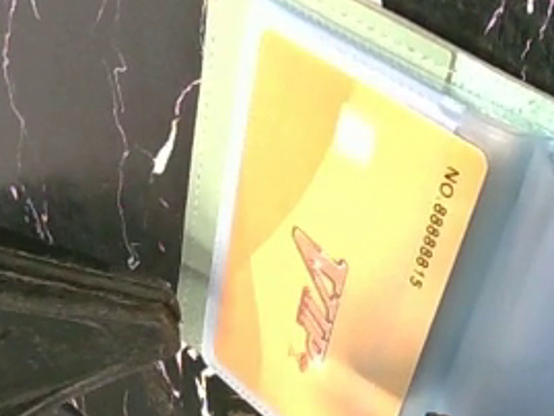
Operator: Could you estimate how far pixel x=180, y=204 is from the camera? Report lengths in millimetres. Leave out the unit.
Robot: 210
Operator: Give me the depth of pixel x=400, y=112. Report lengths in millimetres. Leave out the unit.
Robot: 139
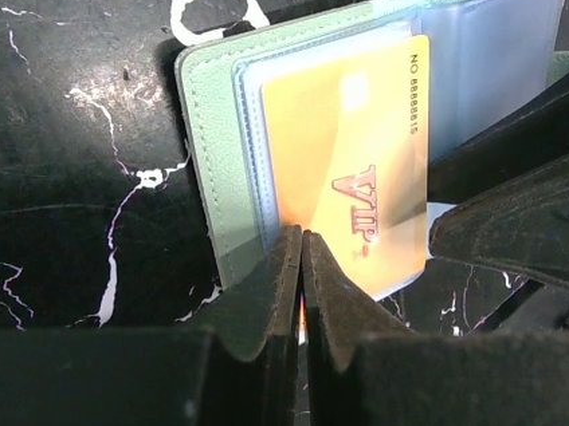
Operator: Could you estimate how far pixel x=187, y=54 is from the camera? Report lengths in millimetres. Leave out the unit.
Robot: 119
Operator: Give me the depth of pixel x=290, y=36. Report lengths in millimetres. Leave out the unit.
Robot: 129
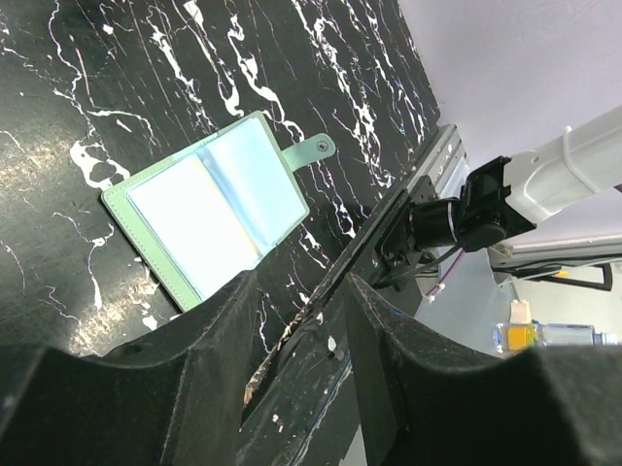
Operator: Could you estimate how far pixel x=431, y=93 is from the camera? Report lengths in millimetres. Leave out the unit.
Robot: 648
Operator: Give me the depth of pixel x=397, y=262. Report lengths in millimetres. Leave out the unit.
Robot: 464
